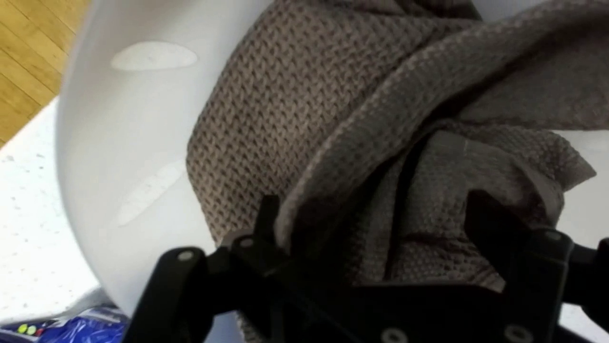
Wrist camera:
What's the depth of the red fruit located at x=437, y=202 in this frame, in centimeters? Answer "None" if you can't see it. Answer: None
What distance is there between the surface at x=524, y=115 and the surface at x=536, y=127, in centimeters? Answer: ~0.8 cm
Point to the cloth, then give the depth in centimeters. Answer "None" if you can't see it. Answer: x=305, y=95, 14.4 cm
